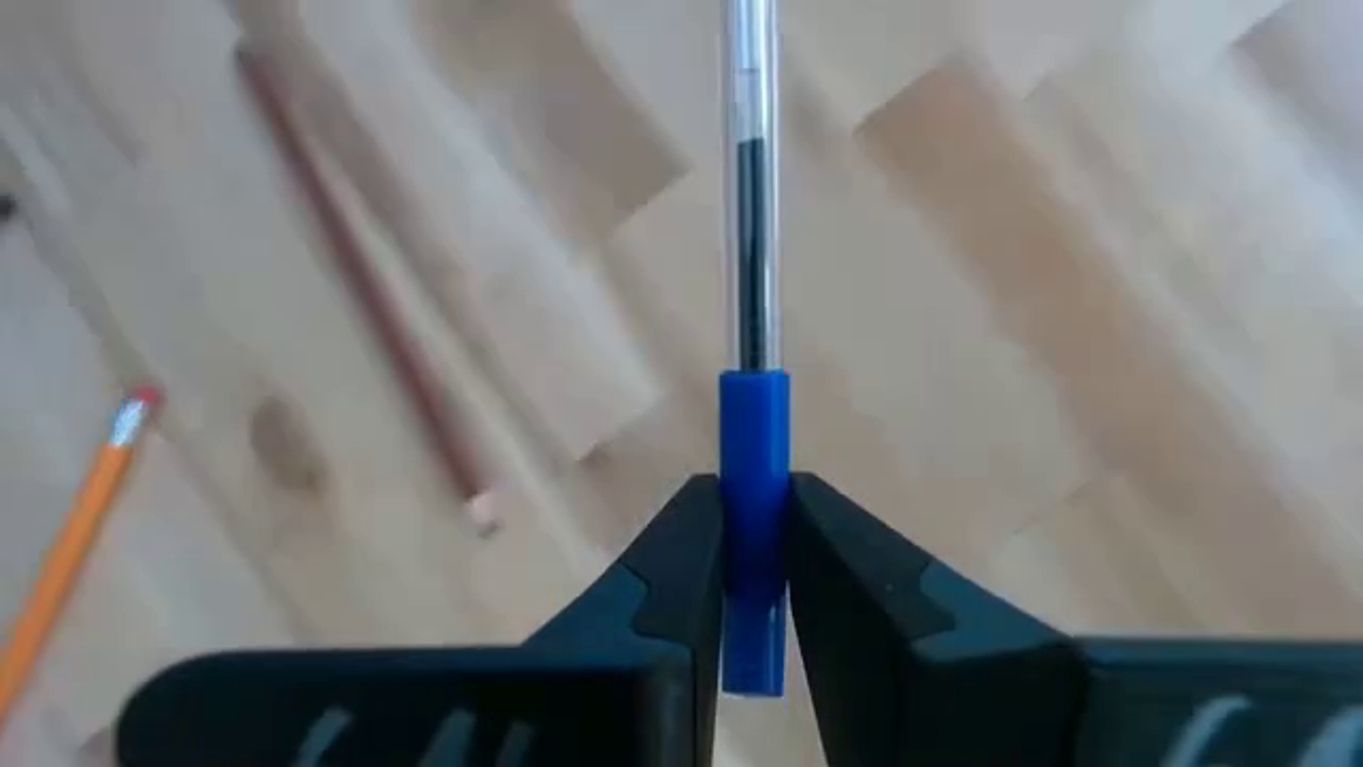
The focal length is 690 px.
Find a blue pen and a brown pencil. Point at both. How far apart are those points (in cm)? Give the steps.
Blue pen: at (754, 384), depth ≈ 9.6 cm
Brown pencil: at (409, 365), depth ≈ 20.9 cm
Gap across the image ≈ 9.5 cm
Depth gap = 20.9 - 9.6 = 11.3 cm
Total distance = sqrt(gap across the image^2 + depth gap^2) = sqrt(9.5^2 + 11.3^2) = 14.8 cm
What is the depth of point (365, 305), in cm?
21.1
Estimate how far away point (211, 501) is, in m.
0.215
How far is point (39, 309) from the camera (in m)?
0.223
